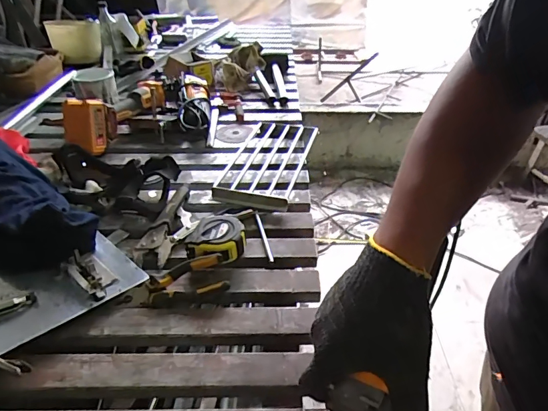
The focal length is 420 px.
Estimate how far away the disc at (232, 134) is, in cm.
103.4
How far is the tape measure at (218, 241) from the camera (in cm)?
67.4
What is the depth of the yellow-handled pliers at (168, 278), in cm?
61.4
